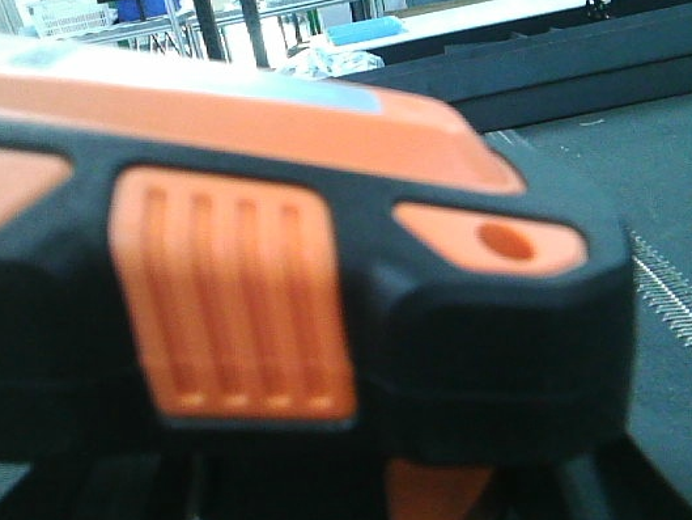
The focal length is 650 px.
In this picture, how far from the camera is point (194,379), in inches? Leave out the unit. 2.5
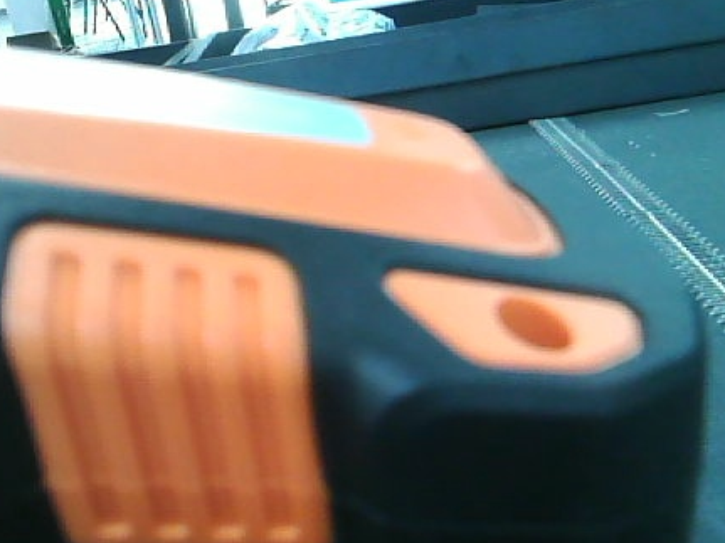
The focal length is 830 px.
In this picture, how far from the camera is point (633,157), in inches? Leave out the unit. 23.0
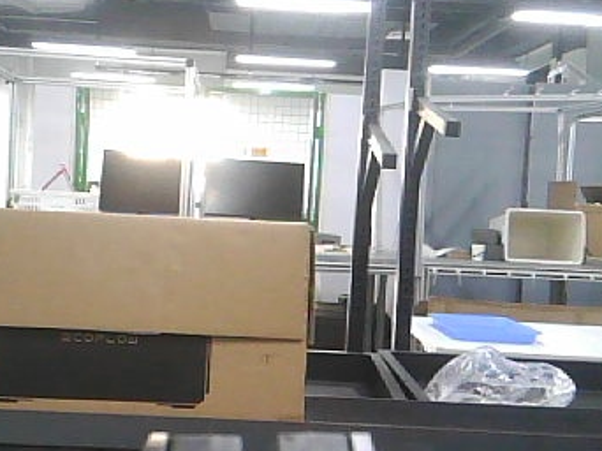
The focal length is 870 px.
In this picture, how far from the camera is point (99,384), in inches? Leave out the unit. 37.8
